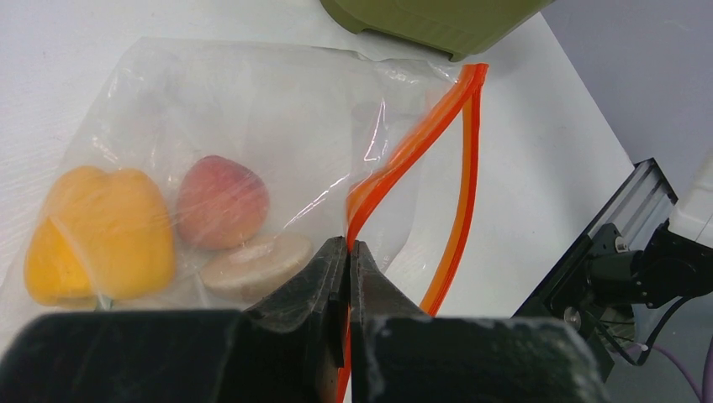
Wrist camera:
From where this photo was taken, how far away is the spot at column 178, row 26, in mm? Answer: 317 mm
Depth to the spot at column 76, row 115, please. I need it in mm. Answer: 264 mm
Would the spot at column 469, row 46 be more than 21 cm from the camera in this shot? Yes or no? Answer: yes
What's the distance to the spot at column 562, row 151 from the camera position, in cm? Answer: 52.8 cm
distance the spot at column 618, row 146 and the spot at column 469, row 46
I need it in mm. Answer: 360 mm
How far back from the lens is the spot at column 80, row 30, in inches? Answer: 11.0 in
